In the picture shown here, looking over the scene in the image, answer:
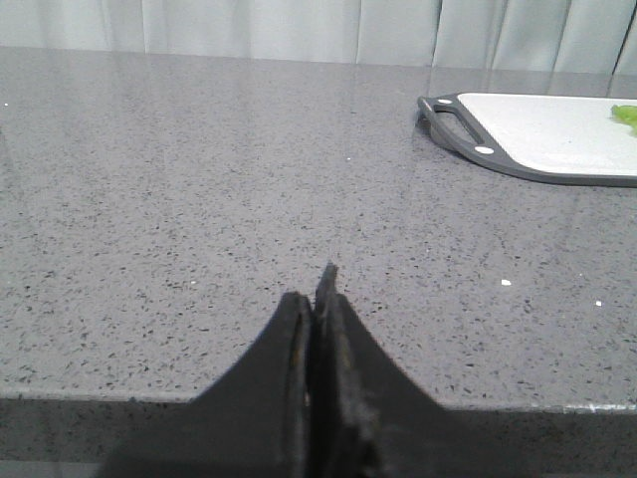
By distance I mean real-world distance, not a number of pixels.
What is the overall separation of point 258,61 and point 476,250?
0.541 meters

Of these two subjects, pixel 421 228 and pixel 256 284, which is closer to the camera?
pixel 256 284

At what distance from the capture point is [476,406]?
18.2 cm

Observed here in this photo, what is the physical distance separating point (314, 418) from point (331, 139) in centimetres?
35.7

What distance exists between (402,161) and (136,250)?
220 mm

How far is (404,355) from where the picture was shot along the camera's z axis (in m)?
0.204

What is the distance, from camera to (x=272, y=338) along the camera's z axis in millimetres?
95

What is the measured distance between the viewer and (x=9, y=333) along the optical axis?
8.11 inches

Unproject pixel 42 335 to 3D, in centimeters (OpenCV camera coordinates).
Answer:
(-11.6, 4.9, 20.6)

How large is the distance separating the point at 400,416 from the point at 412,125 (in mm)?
436

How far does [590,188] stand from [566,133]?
0.111 metres

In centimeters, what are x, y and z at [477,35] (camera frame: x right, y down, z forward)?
(23.3, -26.7, 72.5)

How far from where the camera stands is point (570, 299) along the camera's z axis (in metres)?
0.243

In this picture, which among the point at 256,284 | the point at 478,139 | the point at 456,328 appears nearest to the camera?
the point at 456,328

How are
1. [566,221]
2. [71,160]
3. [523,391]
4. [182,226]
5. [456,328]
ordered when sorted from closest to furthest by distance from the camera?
[523,391] → [456,328] → [182,226] → [566,221] → [71,160]

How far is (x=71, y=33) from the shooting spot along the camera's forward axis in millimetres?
724

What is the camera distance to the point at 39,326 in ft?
0.690

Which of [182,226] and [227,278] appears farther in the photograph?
[182,226]

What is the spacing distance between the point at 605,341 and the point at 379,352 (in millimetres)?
174

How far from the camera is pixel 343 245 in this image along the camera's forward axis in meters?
0.278

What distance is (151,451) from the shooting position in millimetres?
56

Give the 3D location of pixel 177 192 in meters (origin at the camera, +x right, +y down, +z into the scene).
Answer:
(-0.095, -0.016, 0.329)
